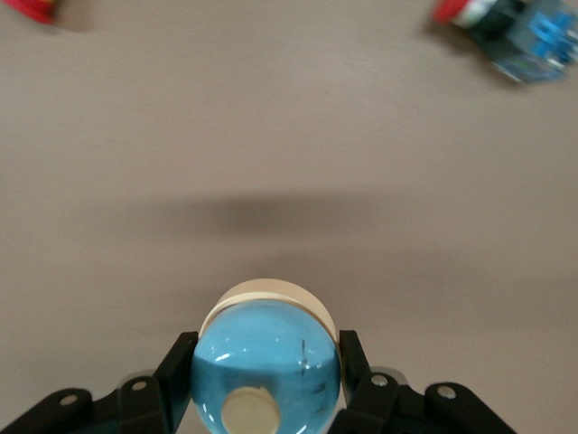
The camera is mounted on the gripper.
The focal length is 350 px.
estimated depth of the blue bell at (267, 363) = 0.119 m
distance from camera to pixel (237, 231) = 0.263 m
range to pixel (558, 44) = 0.190 m
